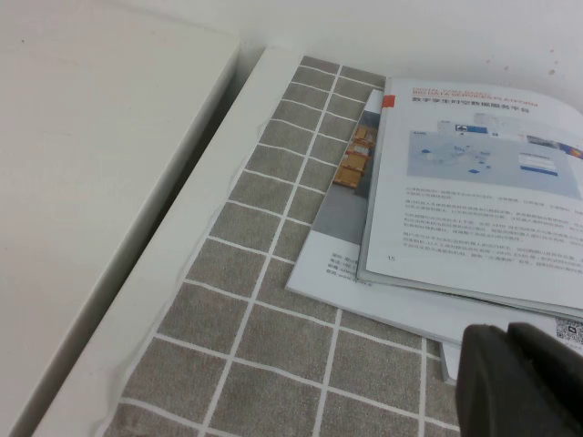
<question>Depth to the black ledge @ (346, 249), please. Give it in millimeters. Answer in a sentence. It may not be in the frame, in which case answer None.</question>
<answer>None</answer>
